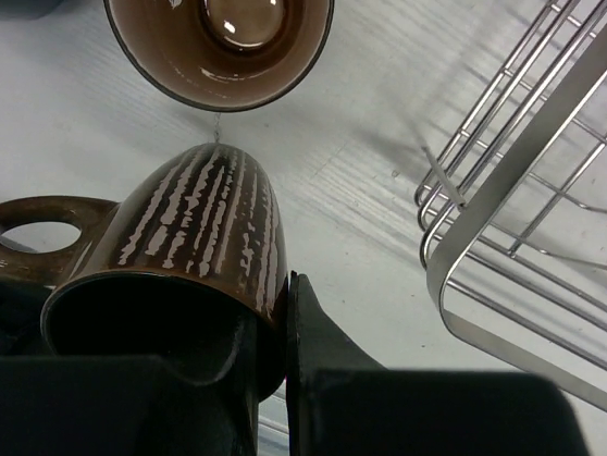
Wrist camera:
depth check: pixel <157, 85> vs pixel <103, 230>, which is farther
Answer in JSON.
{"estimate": "pixel <157, 85>"}
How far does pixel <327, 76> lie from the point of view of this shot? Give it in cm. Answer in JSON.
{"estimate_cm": 21.1}
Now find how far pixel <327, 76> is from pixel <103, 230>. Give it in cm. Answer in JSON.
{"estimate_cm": 13.9}
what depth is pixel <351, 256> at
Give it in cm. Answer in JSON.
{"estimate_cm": 25.3}
